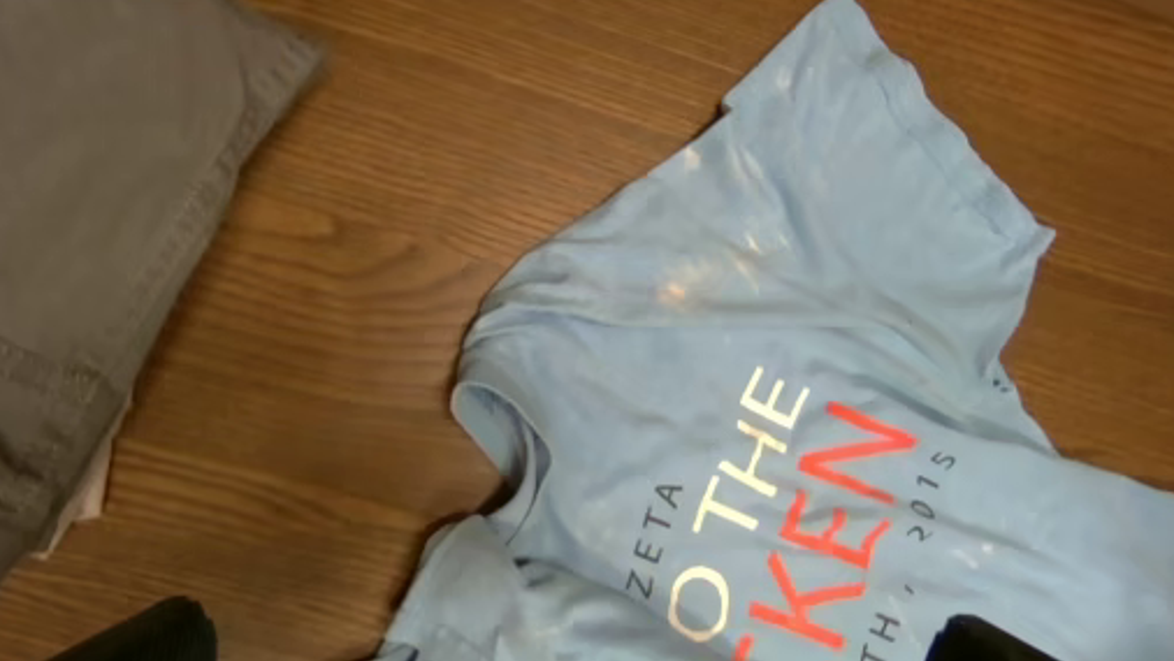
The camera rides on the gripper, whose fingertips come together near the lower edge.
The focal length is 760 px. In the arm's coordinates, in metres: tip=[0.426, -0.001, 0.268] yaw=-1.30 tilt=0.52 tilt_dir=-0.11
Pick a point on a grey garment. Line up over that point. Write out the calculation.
Grey garment: pixel (66, 86)
Going straight down, the gripper lands at: (455, 458)
Error right in the image: about -0.143 m
Error up in the image: about 0.138 m
Image right, in the arm's axes = (cos(yaw), sin(yaw)) = (cos(-1.30), sin(-1.30)) = (0.267, -0.964)
Image up, in the arm's axes = (-sin(yaw), cos(yaw)) = (0.964, 0.267)
Move = error right * image right + error up * image up = -0.143 * (0.267, -0.964) + 0.138 * (0.964, 0.267) = (0.095, 0.175) m
Goal = tip + move = (0.426, -0.001) + (0.095, 0.175) = (0.521, 0.174) m
Length of the move = sqrt(0.095^2 + 0.175^2) = 0.199 m
Lined up before moving (within 0.02 m)? 0.199 >= 0.02, so no
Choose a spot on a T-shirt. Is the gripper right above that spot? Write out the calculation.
T-shirt: pixel (750, 423)
Going straight down, the gripper lands at: (455, 458)
Error right in the image: about 0.148 m
Error up in the image: about 0.018 m
Image right, in the arm's axes = (cos(yaw), sin(yaw)) = (cos(-1.30), sin(-1.30)) = (0.267, -0.964)
Image up, in the arm's axes = (-sin(yaw), cos(yaw)) = (0.964, 0.267)
Move = error right * image right + error up * image up = 0.148 * (0.267, -0.964) + 0.018 * (0.964, 0.267) = (0.057, -0.138) m
Goal = tip + move = (0.426, -0.001) + (0.057, -0.138) = (0.483, -0.139) m
Length of the move = sqrt(0.057^2 + (-0.138)^2) = 0.149 m
Lined up (within 0.02 m)? 0.149 >= 0.02, so no
